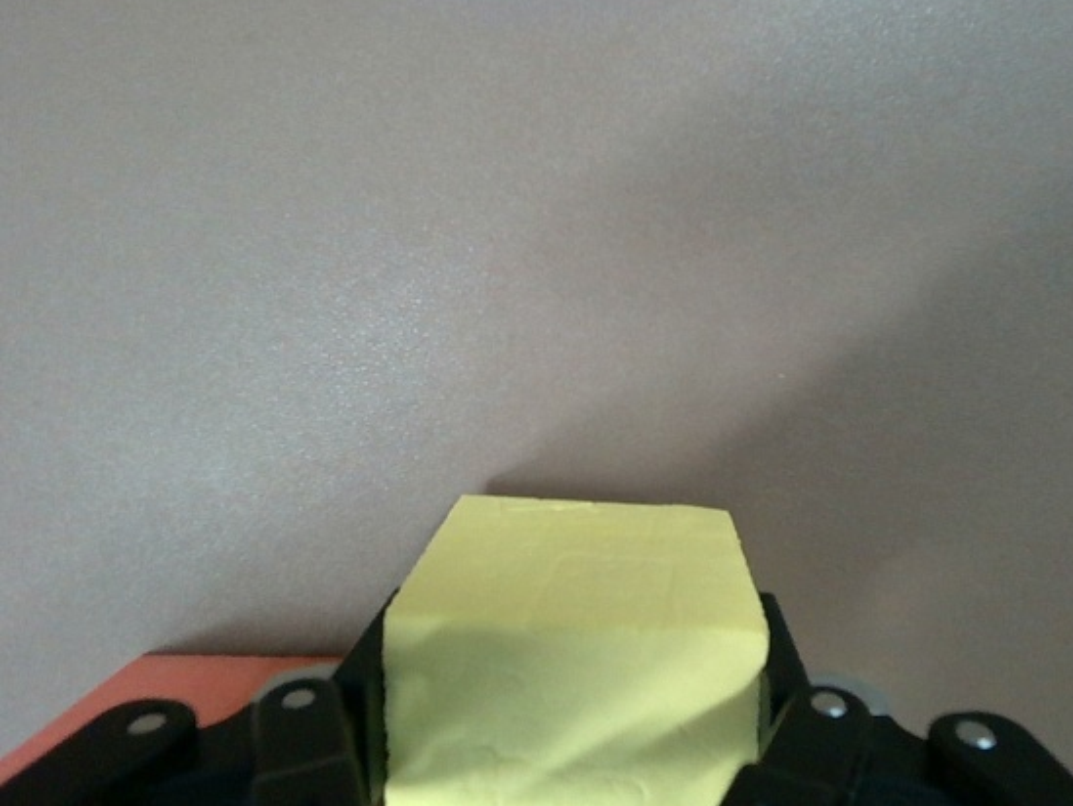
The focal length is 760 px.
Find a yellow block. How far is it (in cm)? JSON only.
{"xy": [575, 648], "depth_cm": 12.4}
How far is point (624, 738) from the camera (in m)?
0.126
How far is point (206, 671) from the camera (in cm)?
18.3
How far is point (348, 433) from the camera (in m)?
0.186
